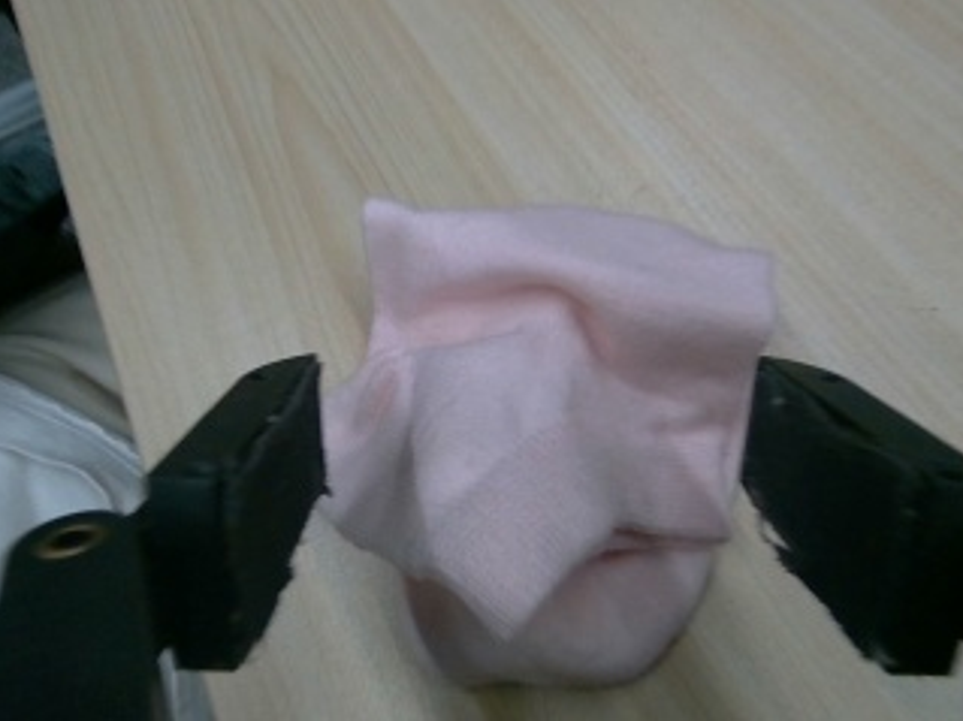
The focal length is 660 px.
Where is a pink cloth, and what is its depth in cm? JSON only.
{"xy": [535, 417], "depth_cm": 10.5}
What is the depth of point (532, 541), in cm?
9.1
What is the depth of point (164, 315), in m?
0.16
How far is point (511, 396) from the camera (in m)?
0.11
